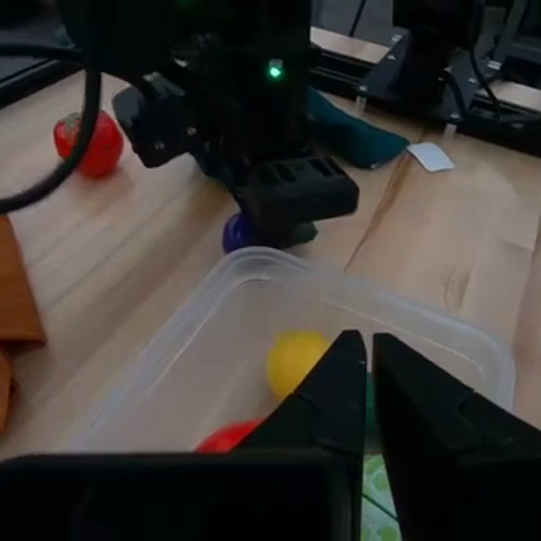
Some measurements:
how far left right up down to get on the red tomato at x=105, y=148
19.6 cm to the left; 1.7 cm up
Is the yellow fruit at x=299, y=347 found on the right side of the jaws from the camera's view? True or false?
False
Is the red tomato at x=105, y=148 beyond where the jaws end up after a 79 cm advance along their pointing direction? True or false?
False
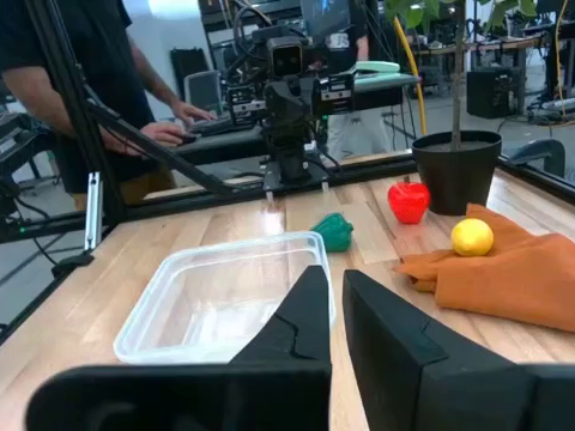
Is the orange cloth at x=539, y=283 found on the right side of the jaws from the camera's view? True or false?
True
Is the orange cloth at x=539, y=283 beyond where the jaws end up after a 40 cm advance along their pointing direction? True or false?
False
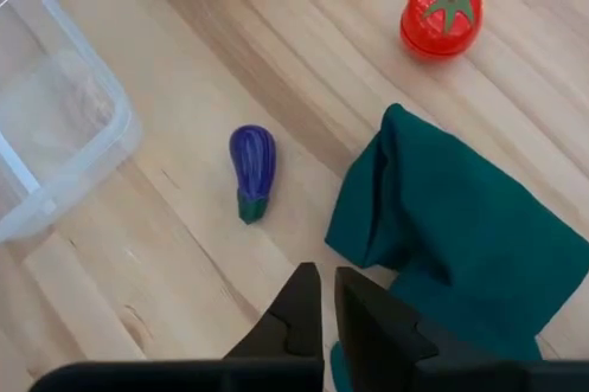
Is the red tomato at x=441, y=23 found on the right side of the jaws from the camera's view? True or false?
True
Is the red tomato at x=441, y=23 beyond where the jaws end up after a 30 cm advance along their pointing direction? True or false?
False
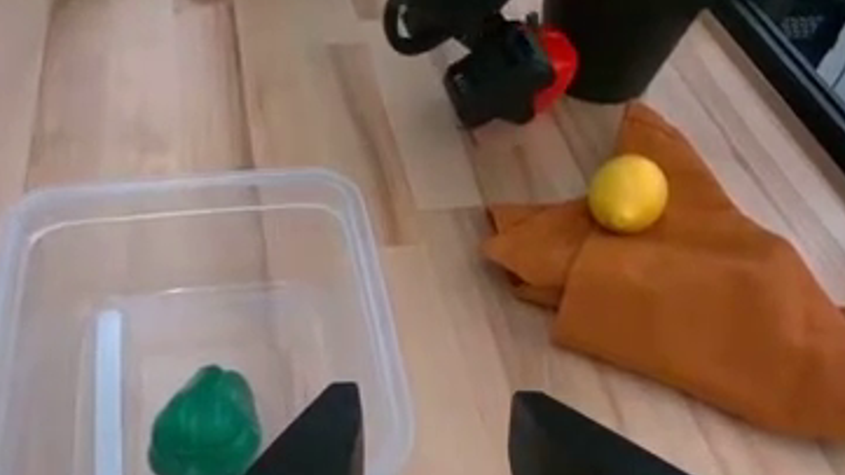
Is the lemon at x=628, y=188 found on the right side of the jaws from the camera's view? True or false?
True
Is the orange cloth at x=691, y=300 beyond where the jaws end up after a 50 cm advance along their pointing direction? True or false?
False
